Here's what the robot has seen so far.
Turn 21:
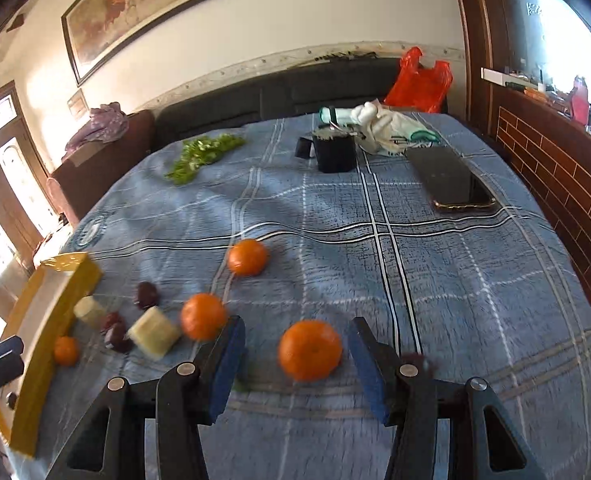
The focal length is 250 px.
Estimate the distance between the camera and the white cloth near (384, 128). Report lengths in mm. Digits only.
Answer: 312
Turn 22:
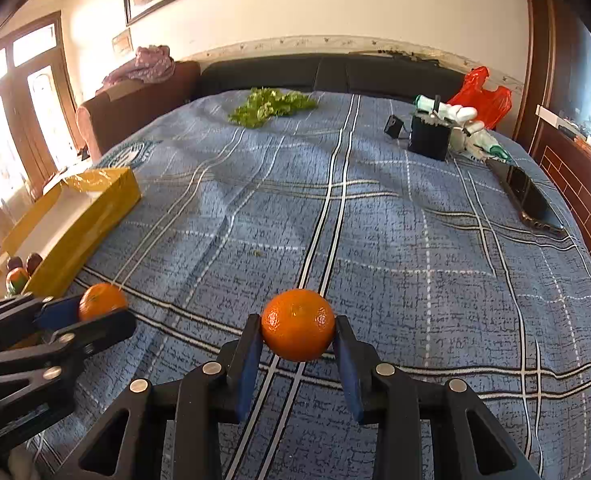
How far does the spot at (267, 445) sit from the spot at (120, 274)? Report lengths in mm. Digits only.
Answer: 173
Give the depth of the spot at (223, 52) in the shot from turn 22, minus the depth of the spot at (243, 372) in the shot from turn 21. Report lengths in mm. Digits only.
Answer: 1202
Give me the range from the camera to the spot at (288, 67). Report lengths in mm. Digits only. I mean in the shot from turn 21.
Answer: 1272
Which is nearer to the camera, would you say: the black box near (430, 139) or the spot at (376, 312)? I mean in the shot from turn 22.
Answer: spot at (376, 312)
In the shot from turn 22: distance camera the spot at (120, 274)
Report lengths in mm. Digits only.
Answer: 170
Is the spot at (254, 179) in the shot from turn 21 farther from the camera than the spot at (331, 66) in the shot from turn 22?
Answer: no
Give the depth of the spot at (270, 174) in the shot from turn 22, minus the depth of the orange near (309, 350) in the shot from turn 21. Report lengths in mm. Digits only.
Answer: 127
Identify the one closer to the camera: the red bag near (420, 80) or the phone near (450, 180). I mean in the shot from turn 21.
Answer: phone
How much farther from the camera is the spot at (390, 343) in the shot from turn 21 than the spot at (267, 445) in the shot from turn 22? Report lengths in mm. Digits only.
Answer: 55
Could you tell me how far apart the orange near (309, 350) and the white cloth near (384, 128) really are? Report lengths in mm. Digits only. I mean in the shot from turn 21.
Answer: 311
